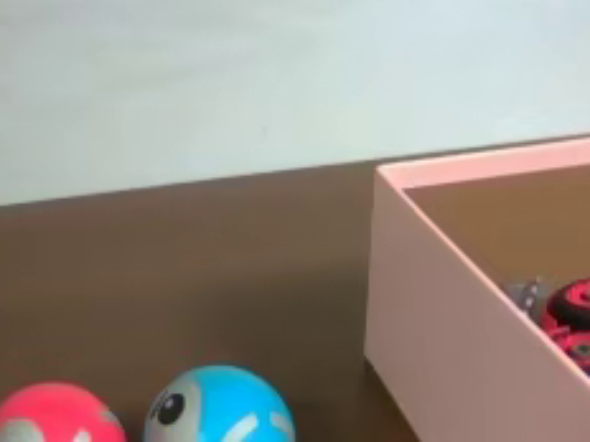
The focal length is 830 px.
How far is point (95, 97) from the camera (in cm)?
58.7
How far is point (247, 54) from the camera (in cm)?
58.5
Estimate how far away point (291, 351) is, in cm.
43.1
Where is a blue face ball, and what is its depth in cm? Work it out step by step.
Location: (217, 438)
Opposite edges: (146, 440), (293, 440)
Apparent size = 293 - 146 = 147 px
Actual size ≈ 5.5 cm
Depth = focal length * actual size / apparent size = 830 * 5.5 / 147 = 31.1 cm
